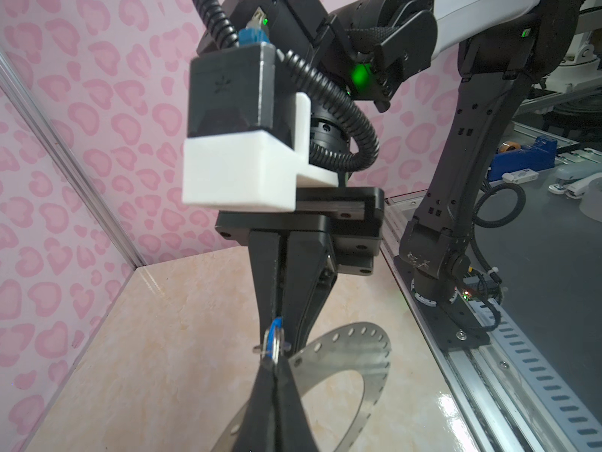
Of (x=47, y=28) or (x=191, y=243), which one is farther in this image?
(x=191, y=243)

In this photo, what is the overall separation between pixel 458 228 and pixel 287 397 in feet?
1.24

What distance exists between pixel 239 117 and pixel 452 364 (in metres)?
0.46

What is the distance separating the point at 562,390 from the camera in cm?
35.8

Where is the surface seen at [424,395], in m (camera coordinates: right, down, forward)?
(0.169, 0.220, 0.374)

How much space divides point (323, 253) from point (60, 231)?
736 mm

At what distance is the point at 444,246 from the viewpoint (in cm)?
38.4

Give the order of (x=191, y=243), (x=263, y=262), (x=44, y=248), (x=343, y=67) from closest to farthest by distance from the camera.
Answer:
1. (x=263, y=262)
2. (x=343, y=67)
3. (x=44, y=248)
4. (x=191, y=243)

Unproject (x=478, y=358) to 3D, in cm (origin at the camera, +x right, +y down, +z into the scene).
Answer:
(25.3, 18.0, 40.0)

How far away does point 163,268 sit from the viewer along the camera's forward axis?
2.341 feet

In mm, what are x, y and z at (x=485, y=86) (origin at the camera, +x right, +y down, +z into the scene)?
(215, -154, 327)

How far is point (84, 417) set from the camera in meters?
0.42

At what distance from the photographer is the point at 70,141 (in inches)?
22.96

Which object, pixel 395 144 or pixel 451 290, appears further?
pixel 395 144

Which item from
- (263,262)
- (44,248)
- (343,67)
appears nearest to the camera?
(263,262)

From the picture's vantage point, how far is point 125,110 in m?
0.57

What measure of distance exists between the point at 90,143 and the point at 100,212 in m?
0.18

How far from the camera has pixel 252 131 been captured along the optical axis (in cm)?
7.4

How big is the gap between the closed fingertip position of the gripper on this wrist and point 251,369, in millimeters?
400

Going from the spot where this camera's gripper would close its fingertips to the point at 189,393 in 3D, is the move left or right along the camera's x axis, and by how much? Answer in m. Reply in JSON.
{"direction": "left", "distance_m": 0.184}

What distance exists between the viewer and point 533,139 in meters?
0.81

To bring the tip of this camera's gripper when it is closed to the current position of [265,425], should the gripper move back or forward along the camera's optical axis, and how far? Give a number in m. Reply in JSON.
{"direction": "back", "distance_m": 0.030}

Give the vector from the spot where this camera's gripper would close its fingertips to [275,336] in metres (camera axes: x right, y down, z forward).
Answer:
(-0.002, 0.002, 0.034)

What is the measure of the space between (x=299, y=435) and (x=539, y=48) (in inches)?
15.67

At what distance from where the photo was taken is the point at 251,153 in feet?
0.24

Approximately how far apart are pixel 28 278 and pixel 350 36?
714 mm

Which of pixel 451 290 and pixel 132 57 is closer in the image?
pixel 451 290
